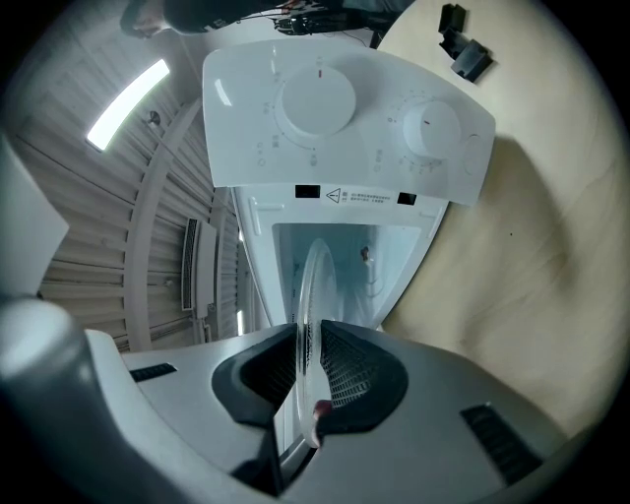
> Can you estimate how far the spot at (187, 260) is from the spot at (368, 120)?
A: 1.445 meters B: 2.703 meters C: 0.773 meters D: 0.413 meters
B
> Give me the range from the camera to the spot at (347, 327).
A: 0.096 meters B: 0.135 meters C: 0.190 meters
A
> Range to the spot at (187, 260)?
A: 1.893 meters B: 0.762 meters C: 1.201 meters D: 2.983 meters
A
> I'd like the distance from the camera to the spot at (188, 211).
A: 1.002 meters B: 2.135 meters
B
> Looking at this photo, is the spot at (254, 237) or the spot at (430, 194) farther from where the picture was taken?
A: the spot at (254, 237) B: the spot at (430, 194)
A
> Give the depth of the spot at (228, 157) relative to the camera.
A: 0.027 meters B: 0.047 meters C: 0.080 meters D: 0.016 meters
C
